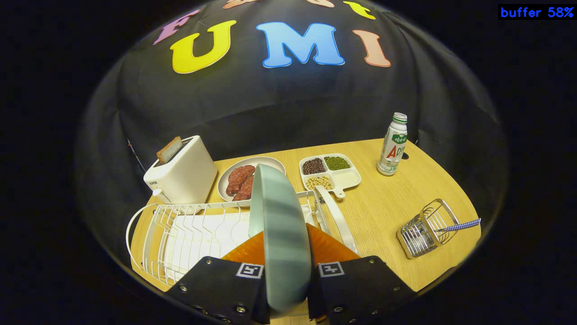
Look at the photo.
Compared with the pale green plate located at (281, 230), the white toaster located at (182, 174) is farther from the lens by 0.19 meters.
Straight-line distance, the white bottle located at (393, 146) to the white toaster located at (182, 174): 0.53 meters.
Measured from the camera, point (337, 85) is 0.53 meters away.
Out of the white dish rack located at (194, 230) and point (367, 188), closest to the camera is the white dish rack located at (194, 230).
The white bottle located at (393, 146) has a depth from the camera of 0.32 meters.
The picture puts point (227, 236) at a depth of 0.26 meters.
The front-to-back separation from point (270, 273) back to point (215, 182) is 0.38 meters.
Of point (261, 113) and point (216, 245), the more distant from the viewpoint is point (261, 113).
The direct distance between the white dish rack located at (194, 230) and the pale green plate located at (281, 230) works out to 0.32 meters.
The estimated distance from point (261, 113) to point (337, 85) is 0.36 meters.
